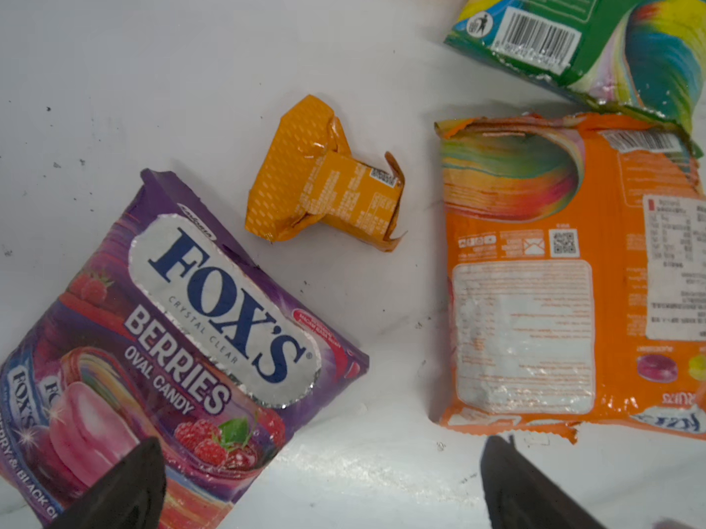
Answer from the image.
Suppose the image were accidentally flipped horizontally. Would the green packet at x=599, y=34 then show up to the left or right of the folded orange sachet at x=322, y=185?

Left.

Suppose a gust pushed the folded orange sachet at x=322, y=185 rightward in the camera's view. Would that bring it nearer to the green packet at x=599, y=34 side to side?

Yes.

